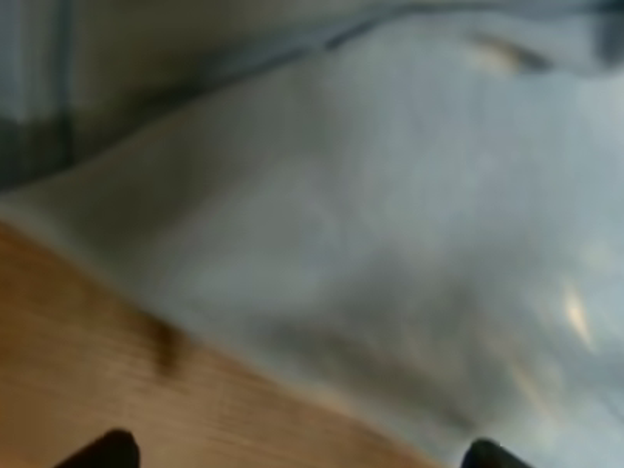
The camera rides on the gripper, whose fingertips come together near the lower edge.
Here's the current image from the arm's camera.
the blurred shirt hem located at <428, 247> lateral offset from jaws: right 2.5 cm
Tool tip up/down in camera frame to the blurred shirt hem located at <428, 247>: up
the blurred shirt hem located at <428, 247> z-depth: 9.6 cm
